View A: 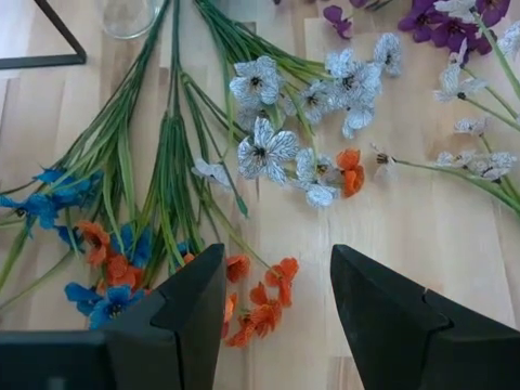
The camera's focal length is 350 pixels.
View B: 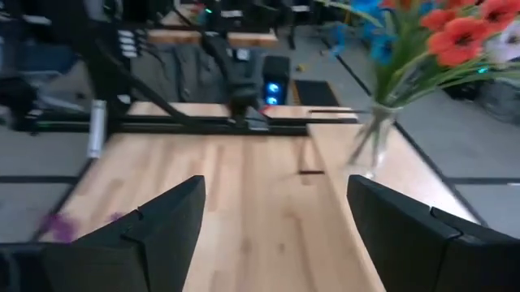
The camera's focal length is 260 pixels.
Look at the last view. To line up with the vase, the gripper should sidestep right.
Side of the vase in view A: left.
